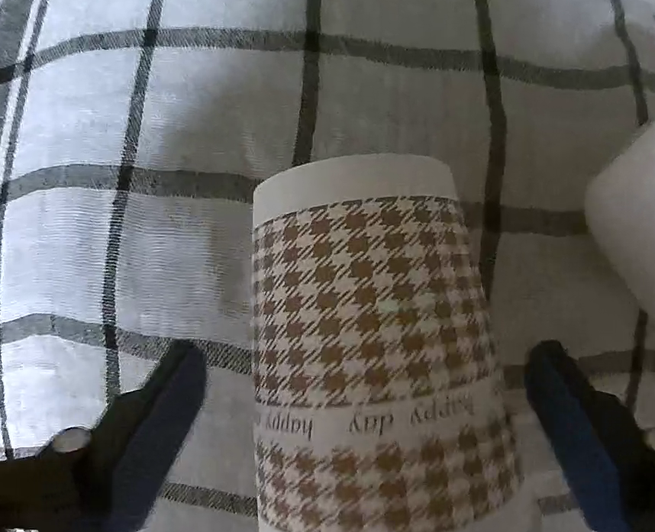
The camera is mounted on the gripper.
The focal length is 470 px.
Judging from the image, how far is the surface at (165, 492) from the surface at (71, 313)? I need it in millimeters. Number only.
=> 71
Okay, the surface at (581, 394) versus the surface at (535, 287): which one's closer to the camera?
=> surface at (581, 394)
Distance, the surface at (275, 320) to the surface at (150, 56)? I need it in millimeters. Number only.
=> 114
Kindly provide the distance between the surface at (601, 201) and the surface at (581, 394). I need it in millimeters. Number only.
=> 54
